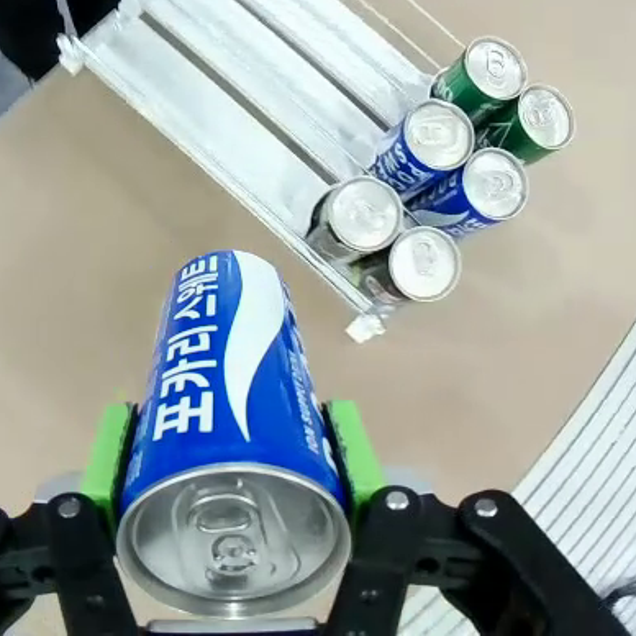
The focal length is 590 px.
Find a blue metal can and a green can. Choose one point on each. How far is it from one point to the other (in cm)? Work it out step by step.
Blue metal can: at (433, 140), depth ≈ 38.5 cm
Green can: at (531, 127), depth ≈ 38.8 cm
Gap in the image plane ≈ 8.2 cm
Depth gap = 38.8 - 38.5 = 0.3 cm
Straight-line distance = √(gap in the image plane² + depth gap²) = √(8.2² + 0.3²) = 8.2 cm
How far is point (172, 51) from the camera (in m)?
0.528
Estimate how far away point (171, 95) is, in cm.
52.2
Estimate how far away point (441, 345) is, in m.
0.508
